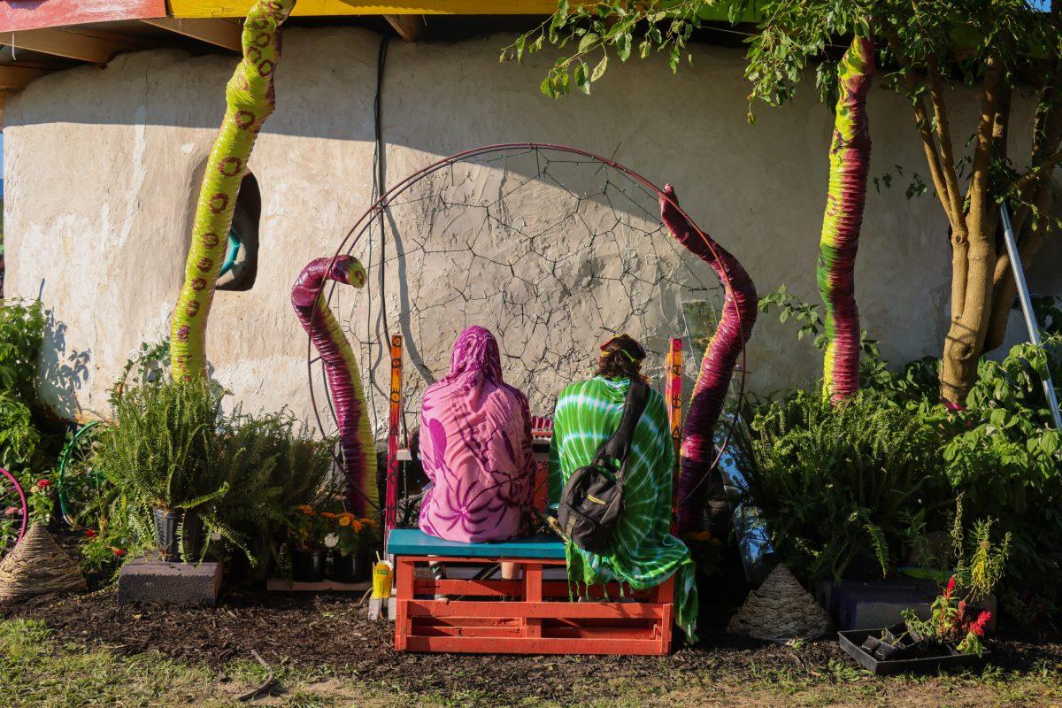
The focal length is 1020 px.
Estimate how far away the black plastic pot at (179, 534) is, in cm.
548.0
